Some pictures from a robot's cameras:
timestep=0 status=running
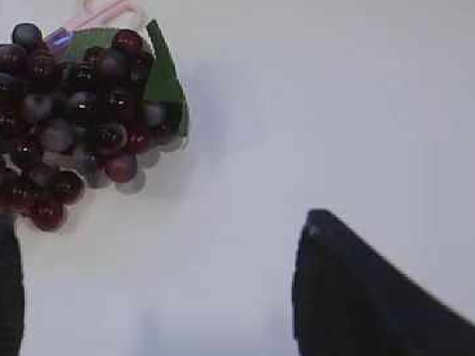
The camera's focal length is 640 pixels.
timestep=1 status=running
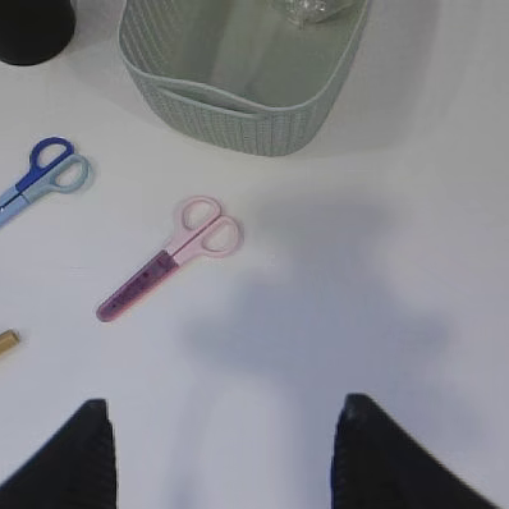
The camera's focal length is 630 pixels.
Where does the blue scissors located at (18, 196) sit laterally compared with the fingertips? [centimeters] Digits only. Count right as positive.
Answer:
-14.7
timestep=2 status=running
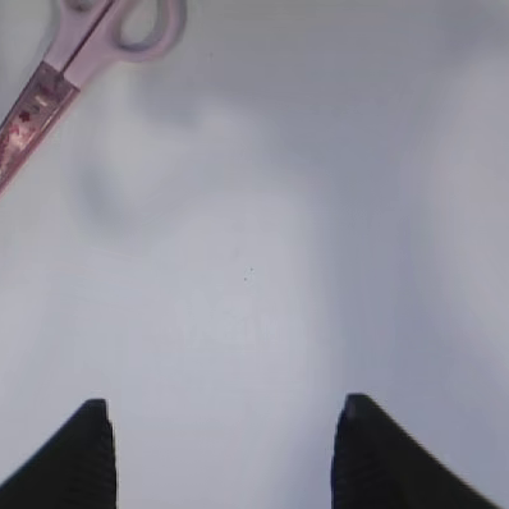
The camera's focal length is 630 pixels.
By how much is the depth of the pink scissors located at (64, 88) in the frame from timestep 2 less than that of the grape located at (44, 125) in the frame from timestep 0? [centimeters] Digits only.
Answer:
8.7
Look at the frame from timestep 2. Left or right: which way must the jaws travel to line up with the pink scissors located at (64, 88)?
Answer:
left
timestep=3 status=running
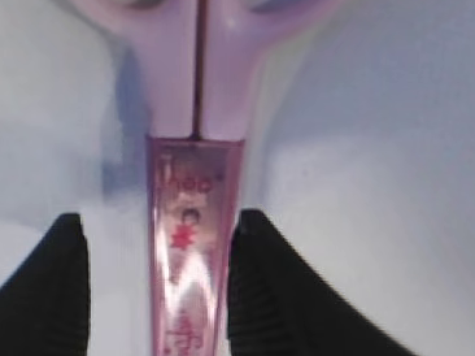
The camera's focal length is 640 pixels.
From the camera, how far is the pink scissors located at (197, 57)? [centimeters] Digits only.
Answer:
11.5
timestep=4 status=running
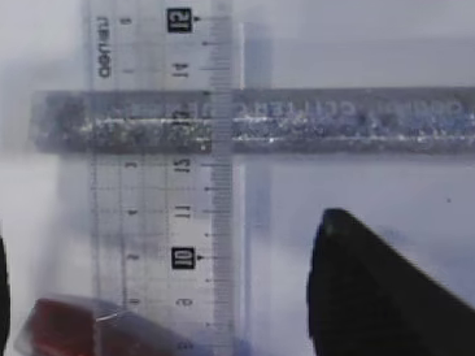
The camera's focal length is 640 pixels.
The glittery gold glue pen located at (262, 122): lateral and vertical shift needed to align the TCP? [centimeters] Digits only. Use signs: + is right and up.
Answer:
(2.3, 1.4)
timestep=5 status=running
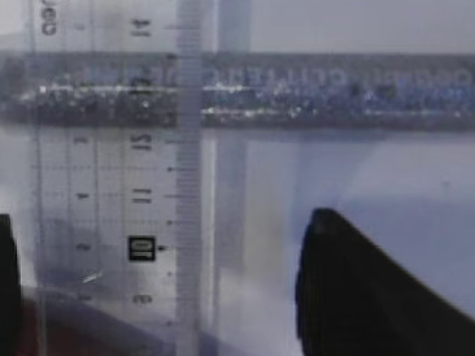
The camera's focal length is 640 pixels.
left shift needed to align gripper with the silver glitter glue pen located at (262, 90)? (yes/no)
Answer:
No.
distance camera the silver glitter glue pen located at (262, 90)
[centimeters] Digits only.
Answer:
11.1
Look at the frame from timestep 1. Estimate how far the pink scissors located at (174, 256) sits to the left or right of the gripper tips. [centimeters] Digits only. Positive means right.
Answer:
-2.8
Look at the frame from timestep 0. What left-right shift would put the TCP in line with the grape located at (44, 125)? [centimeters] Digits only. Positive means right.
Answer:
-5.5
